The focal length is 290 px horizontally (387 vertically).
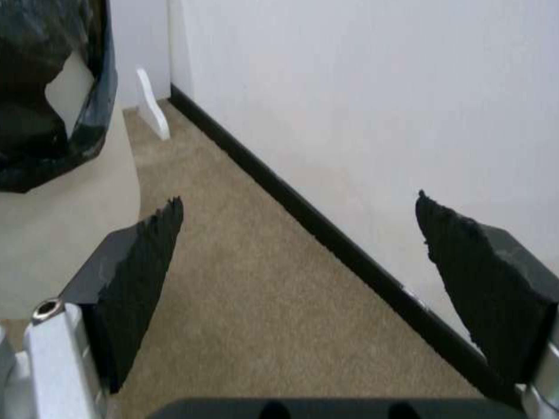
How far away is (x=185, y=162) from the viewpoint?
0.775m

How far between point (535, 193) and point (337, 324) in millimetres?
356

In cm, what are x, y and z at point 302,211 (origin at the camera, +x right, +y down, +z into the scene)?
(5.5, 0.4, 71.1)

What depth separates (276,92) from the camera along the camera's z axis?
2.275 ft

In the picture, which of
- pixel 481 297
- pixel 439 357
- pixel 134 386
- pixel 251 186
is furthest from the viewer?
pixel 251 186

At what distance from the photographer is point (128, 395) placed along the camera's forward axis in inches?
16.68

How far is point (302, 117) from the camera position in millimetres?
669

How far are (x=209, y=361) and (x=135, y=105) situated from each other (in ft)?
2.261

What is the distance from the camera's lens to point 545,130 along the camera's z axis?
414 mm

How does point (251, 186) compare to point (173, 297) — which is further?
point (251, 186)

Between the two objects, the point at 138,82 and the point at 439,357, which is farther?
the point at 138,82

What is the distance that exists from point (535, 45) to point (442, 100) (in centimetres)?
12.0

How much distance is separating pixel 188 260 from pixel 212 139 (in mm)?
371

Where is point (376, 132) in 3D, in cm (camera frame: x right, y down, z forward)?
(19.1, -11.3, 57.1)

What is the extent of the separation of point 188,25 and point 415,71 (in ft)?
2.042

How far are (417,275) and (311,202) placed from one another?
0.271 m

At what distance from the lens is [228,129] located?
2.786 feet

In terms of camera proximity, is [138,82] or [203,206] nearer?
[203,206]

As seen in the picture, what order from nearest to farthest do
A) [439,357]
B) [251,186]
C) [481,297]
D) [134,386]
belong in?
[481,297] → [134,386] → [439,357] → [251,186]

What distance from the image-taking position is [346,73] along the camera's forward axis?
57.0 centimetres

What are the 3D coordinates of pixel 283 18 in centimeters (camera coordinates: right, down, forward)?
(0.8, -30.7, 61.6)

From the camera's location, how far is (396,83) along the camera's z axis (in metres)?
0.517

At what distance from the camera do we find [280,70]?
66.3cm
